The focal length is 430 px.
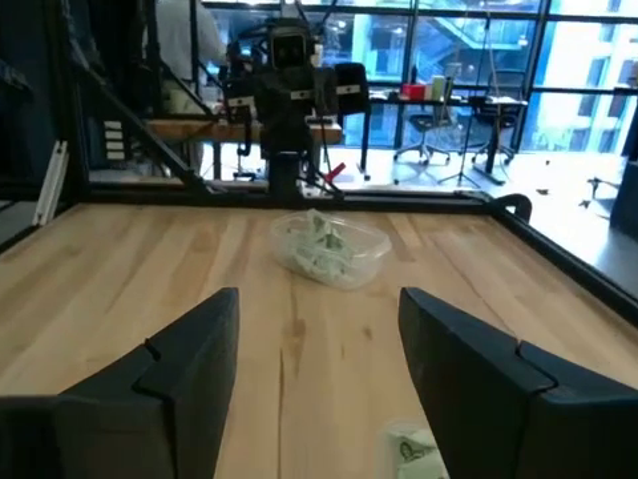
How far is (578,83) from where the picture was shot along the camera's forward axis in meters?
4.182

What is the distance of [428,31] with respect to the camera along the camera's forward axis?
13.250 feet

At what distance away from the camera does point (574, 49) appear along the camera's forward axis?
4122mm

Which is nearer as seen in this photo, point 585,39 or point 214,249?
point 214,249

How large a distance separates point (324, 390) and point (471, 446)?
275mm

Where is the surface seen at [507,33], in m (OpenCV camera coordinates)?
(1.713, -1.881, 4.065)

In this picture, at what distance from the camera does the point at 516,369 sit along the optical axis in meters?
0.070

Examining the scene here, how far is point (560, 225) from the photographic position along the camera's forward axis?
326.4 cm

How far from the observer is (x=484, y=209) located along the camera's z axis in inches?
30.62

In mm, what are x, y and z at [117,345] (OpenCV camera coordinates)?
(-178, 93, 371)

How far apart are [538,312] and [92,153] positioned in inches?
27.80

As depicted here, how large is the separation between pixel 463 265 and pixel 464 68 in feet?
13.349

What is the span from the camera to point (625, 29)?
13.412 feet

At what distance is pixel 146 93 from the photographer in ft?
5.818

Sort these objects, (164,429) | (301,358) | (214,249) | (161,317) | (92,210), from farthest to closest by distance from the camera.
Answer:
(92,210), (214,249), (161,317), (301,358), (164,429)

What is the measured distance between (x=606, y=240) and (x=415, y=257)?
3.019 metres

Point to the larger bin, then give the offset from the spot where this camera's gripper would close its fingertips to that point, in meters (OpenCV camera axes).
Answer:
[327,249], offset (0.007, -0.006, 0.411)

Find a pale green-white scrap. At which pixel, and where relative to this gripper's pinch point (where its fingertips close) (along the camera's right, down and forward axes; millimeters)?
(411, 446), offset (59, 120, 184)
